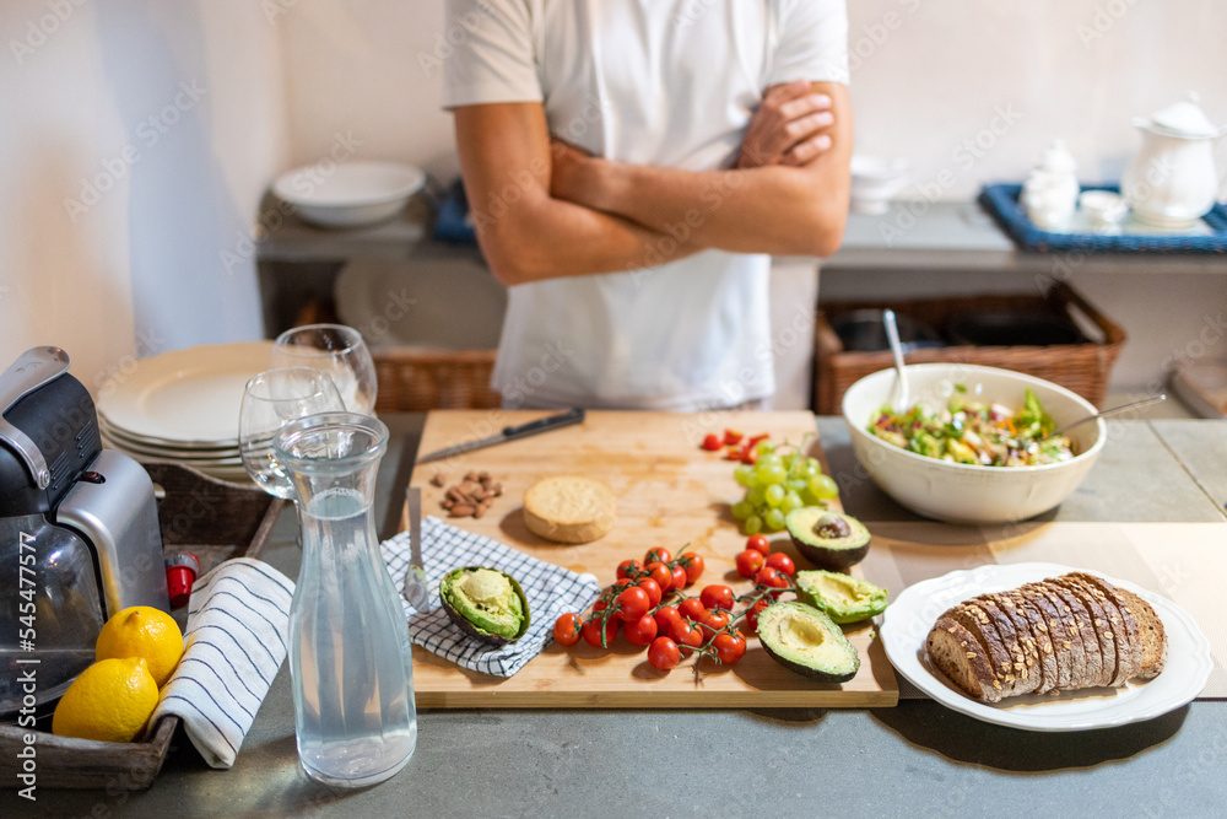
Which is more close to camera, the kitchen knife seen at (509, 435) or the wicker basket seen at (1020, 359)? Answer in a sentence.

The nearer to the camera, of the kitchen knife seen at (509, 435) and the wicker basket seen at (1020, 359), is the kitchen knife.

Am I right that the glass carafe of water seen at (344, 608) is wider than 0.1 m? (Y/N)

N

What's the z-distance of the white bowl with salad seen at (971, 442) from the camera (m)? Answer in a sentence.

The white bowl with salad seen at (971, 442) lies at roughly 1.42 m from the camera.

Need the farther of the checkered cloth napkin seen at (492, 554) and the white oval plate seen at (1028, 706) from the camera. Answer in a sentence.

As for the checkered cloth napkin seen at (492, 554) and the white oval plate seen at (1028, 706), the farther away is the checkered cloth napkin.

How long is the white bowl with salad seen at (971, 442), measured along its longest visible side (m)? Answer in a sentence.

The physical length of the white bowl with salad seen at (971, 442) comes to roughly 0.25 m.

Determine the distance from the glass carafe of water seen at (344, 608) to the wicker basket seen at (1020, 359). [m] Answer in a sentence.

Measured point to point, the glass carafe of water seen at (344, 608) and the wicker basket seen at (1020, 359) are 1.52 m apart.

